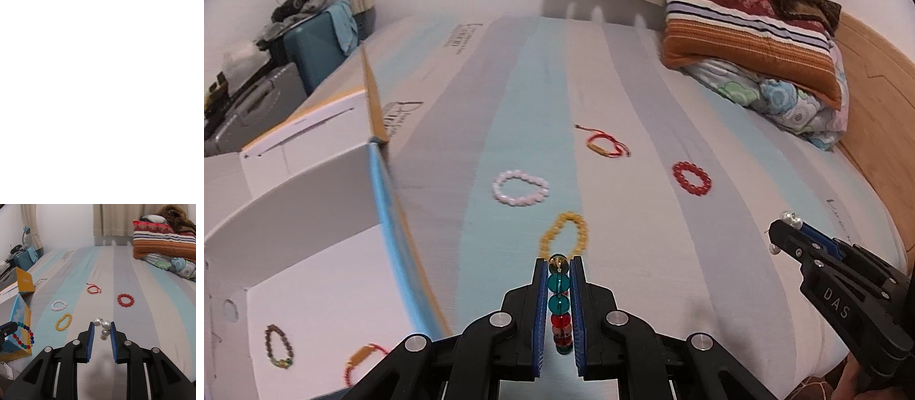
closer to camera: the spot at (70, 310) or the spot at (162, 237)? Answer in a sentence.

That's the spot at (70, 310).

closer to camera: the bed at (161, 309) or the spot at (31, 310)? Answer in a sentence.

That's the bed at (161, 309).

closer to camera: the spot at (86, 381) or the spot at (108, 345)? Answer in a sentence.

That's the spot at (86, 381).

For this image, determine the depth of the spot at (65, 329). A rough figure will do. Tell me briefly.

Around 0.29 m.

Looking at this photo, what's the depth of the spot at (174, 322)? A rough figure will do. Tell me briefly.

0.26 m or so.

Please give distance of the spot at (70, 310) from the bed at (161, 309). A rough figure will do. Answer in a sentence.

It's about 0.37 m.

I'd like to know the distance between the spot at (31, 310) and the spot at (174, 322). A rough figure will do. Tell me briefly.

Approximately 0.64 m.

